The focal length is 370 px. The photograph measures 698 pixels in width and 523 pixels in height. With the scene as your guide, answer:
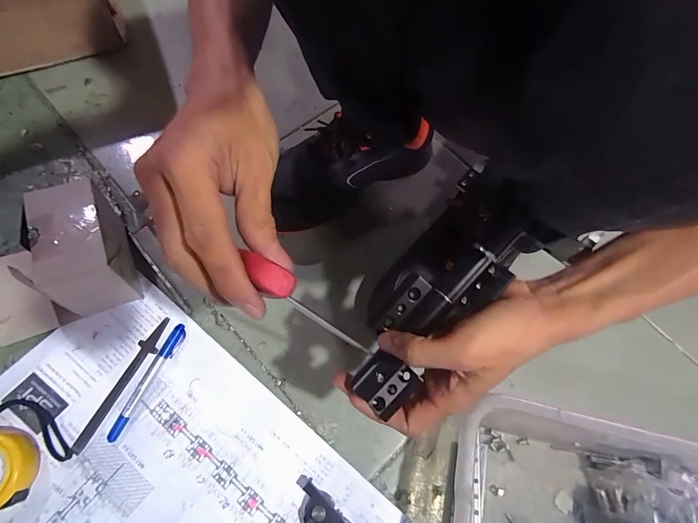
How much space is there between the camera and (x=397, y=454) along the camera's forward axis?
39.1cm

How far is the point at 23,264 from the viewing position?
40.6cm

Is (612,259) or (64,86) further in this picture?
(64,86)

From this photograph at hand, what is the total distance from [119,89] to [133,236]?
251 millimetres

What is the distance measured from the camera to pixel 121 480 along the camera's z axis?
1.102ft

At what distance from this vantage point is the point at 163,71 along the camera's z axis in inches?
22.60

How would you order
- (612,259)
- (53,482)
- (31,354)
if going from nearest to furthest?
(612,259) < (53,482) < (31,354)

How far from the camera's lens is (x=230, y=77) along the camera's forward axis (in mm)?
218

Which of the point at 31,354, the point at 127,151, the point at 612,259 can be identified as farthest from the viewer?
the point at 127,151

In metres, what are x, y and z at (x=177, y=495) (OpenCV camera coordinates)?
(-0.168, 0.228, 0.340)

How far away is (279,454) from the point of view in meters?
0.368

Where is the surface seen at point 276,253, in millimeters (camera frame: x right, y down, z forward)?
(-42, -4, 208)

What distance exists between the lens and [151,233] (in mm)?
456

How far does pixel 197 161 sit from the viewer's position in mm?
176

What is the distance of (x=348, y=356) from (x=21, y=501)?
337mm

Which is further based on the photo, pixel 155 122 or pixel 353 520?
pixel 155 122

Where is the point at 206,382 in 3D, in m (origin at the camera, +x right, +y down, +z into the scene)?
(-0.155, 0.132, 0.388)

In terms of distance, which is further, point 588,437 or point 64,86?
point 64,86

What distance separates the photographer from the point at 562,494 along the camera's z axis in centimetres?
39.3

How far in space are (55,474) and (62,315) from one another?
159 mm

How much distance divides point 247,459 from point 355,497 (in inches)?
4.53

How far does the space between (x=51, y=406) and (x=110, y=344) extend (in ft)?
0.256

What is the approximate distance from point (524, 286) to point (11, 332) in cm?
49.8
